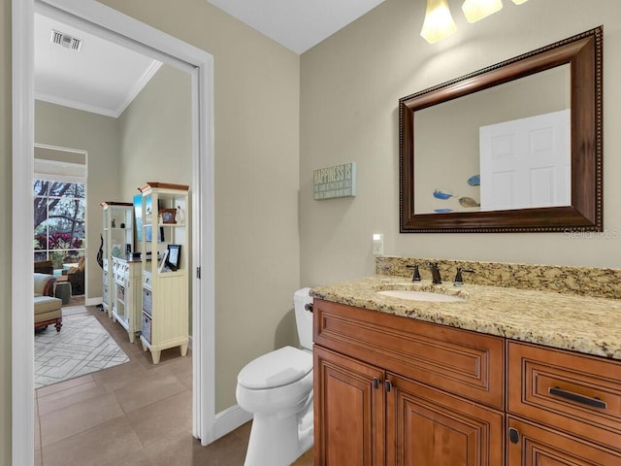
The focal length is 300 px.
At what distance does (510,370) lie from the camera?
0.80 metres

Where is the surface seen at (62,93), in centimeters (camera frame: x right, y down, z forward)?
(-364, -205, 438)

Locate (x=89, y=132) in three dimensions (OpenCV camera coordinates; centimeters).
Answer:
(-364, -166, 491)

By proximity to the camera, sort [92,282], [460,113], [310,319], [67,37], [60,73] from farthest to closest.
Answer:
[92,282] → [60,73] → [67,37] → [310,319] → [460,113]

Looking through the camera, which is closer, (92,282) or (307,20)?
(307,20)

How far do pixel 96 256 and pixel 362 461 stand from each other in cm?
546

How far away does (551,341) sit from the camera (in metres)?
0.73

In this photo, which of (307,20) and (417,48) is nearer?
(417,48)

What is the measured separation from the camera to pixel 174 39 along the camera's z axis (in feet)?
5.36

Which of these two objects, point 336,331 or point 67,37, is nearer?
point 336,331

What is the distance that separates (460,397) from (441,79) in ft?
4.84

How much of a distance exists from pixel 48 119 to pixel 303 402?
5.55 meters

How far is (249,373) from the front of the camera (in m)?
1.53

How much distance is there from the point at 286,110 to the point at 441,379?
6.52 ft

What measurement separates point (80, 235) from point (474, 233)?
21.2ft

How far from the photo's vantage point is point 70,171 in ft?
16.3

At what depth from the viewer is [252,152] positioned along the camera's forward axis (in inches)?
79.5

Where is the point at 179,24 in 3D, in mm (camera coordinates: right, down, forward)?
(-734, -1162, 1663)

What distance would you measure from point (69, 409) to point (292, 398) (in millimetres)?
1751

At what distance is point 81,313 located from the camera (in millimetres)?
4453

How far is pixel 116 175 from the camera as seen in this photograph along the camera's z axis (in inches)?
206

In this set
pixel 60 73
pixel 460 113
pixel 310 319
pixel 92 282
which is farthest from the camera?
pixel 92 282

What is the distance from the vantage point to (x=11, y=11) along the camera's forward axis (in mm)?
1191
